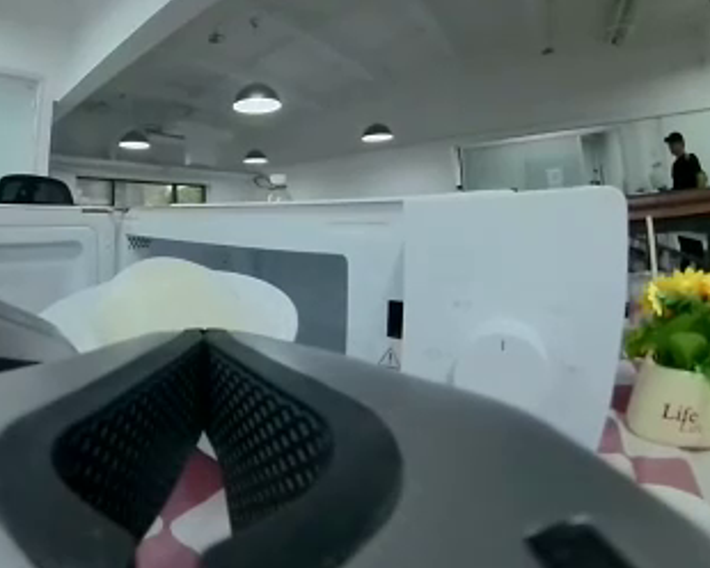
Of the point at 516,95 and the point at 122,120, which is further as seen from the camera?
the point at 516,95

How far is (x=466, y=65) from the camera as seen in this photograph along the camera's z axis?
4.965m

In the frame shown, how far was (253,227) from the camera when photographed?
25.3cm

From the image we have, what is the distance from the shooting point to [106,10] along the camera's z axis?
1.529m

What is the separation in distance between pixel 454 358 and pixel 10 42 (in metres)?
3.870

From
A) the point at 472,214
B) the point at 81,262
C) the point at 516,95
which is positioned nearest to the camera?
the point at 472,214

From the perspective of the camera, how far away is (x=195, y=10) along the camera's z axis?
1.294m

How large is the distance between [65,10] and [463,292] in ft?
13.490

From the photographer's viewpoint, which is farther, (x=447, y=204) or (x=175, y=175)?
(x=175, y=175)

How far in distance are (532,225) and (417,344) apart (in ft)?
0.248

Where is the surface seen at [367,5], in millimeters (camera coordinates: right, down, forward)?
(385, -2955, 3150)

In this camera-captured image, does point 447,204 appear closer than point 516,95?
Yes

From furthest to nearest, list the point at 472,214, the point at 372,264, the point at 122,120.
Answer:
1. the point at 122,120
2. the point at 372,264
3. the point at 472,214

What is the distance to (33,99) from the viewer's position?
1.891m

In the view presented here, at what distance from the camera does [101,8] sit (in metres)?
1.568

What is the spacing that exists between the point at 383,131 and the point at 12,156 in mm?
5015

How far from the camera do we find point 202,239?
27.9 centimetres

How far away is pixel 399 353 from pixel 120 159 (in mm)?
5963

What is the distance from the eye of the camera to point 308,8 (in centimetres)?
297.5

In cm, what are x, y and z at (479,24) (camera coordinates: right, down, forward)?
(187.2, -306.3, 381.7)

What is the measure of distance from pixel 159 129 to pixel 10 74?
10.611ft

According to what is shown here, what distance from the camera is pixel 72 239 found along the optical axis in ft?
0.927

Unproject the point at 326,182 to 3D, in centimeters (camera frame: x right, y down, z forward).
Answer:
(-47.1, -187.2, 642.1)
